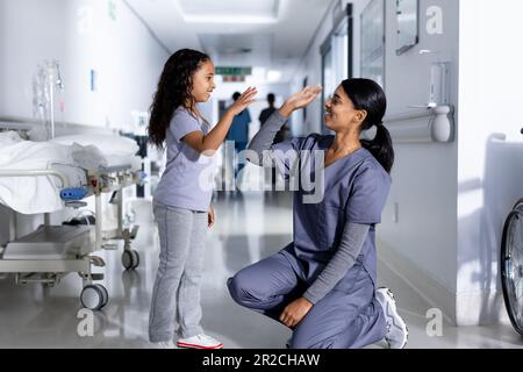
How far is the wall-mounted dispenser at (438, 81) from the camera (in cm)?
299.0
